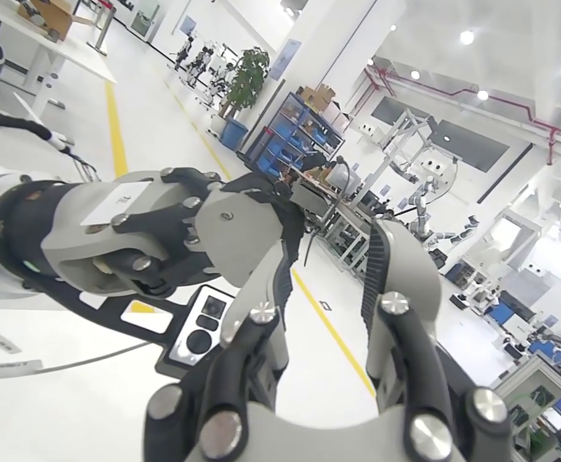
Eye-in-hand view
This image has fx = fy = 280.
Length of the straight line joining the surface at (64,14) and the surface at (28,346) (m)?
2.7 meters.
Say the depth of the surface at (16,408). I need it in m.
0.4 meters.
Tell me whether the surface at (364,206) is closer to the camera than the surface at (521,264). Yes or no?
Yes.
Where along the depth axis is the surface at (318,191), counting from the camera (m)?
4.3 meters.
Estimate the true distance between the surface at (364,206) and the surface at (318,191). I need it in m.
0.9 meters.
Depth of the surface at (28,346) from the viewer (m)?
0.5 meters.
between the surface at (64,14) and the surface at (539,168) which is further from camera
The surface at (539,168).
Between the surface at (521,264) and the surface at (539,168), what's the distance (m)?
2.2 meters.
